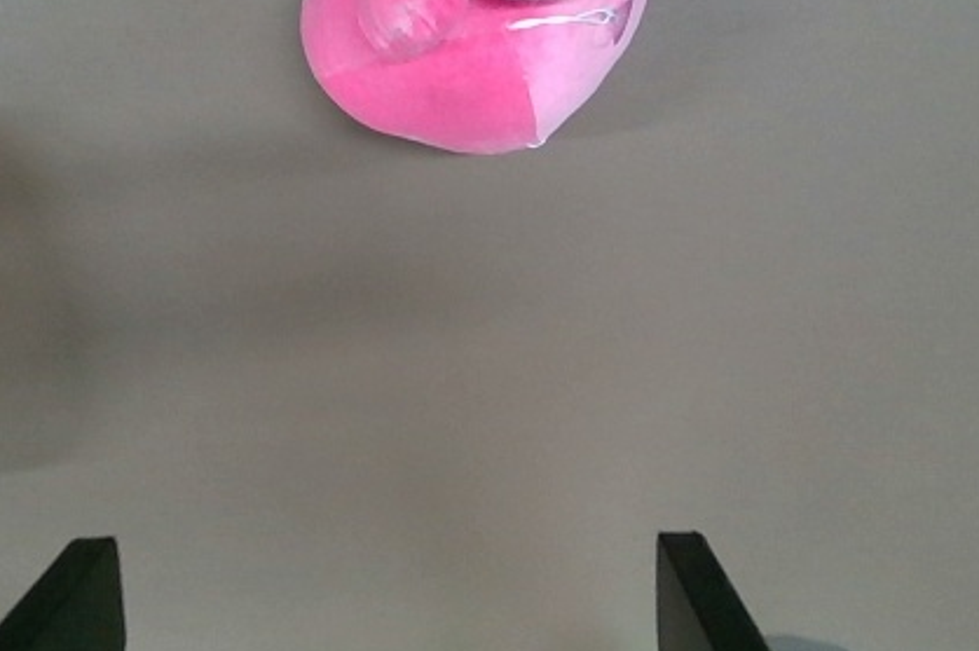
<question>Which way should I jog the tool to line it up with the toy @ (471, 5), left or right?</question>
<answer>right</answer>
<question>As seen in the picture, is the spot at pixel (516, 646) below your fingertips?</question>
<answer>yes</answer>
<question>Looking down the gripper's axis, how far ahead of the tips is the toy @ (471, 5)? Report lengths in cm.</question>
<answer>25.0</answer>
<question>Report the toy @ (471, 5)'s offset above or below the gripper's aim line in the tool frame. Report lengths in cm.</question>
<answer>up 12.5</answer>
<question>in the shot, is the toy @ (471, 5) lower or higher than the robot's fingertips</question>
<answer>higher</answer>
